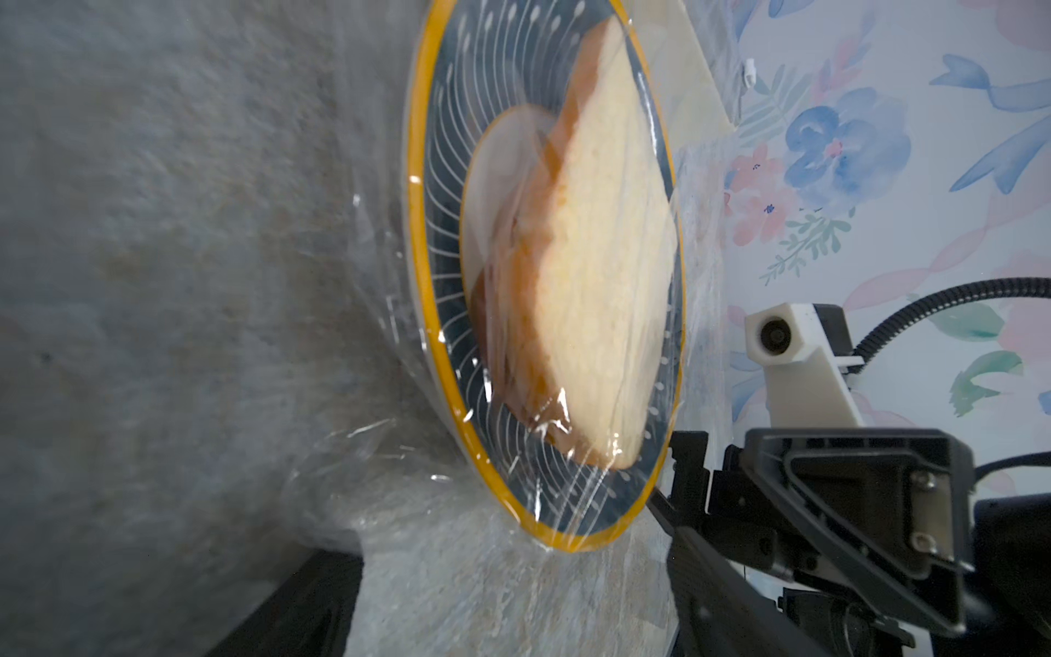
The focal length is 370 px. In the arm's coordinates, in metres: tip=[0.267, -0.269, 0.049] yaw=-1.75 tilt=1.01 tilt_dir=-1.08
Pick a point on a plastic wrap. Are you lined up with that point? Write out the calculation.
Plastic wrap: pixel (534, 254)
Going straight down, the gripper lands at: (431, 509)
Gap right in the image: about 0.003 m
Gap up in the image: about 0.071 m
Image right, in the arm's axes = (cos(yaw), sin(yaw)) = (cos(-1.75), sin(-1.75)) = (-0.178, -0.984)
Image up, in the arm's axes = (-sin(yaw), cos(yaw)) = (0.984, -0.178)
Move = gap right * image right + gap up * image up = 0.003 * (-0.178, -0.984) + 0.071 * (0.984, -0.178) = (0.069, -0.016) m
Goal = tip + move = (0.267, -0.269) + (0.069, -0.016) = (0.336, -0.285) m
Distance to move = sqrt(0.069^2 + (-0.016)^2) = 0.071 m
Lined up (within 0.02 m)? 0.071 >= 0.02, so no
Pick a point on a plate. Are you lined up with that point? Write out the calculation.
Plate: pixel (498, 49)
Going straight down, the gripper lands at: (431, 509)
Gap right in the image: about 0.003 m
Gap up in the image: about 0.135 m
Image right, in the arm's axes = (cos(yaw), sin(yaw)) = (cos(-1.75), sin(-1.75)) = (-0.178, -0.984)
Image up, in the arm's axes = (-sin(yaw), cos(yaw)) = (0.984, -0.178)
Move = gap right * image right + gap up * image up = 0.003 * (-0.178, -0.984) + 0.135 * (0.984, -0.178) = (0.132, -0.027) m
Goal = tip + move = (0.267, -0.269) + (0.132, -0.027) = (0.399, -0.296) m
Distance to move = sqrt(0.132^2 + (-0.027)^2) = 0.135 m
Lined up (within 0.02 m)? 0.135 >= 0.02, so no
